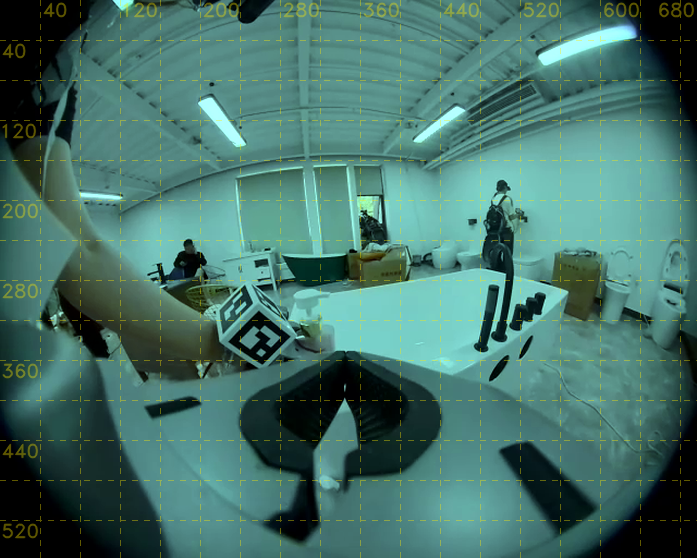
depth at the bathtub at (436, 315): 2.5 ft
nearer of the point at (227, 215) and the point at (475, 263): The point at (475, 263)
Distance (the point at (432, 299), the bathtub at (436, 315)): 0.4 ft
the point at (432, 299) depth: 2.9 ft
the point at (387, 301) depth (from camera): 2.9 ft
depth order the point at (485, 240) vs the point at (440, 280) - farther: The point at (485, 240)
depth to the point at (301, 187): 11.0 ft
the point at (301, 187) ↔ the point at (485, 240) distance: 12.1 ft
